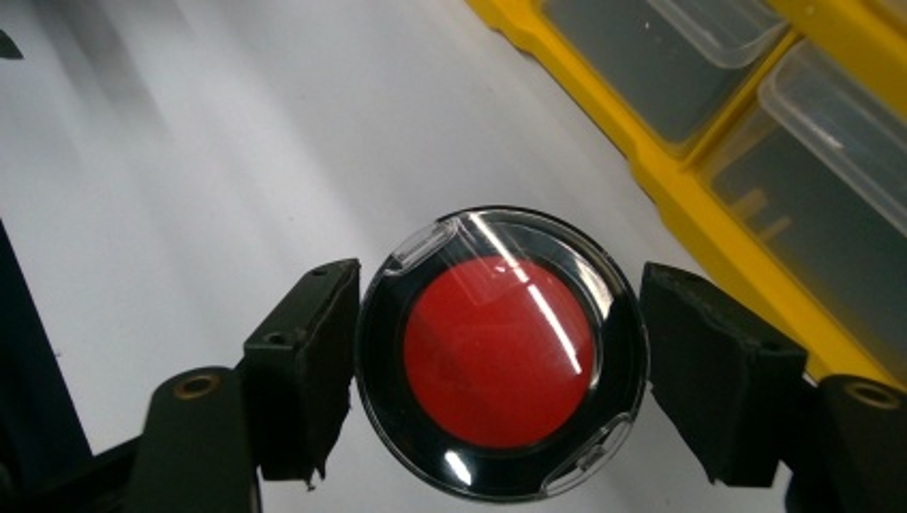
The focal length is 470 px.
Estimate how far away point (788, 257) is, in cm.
17.9
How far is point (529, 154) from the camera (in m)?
0.236
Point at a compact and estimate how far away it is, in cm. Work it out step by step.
Pixel: (501, 349)
Opposite edges: (356, 354), (647, 354)
Apparent size = 647 - 356 = 291 px
Real size ≈ 5.0 cm
Depth = focal length × real size / apparent size = 470 × 5.0 / 291 = 8.1 cm
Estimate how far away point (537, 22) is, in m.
0.230
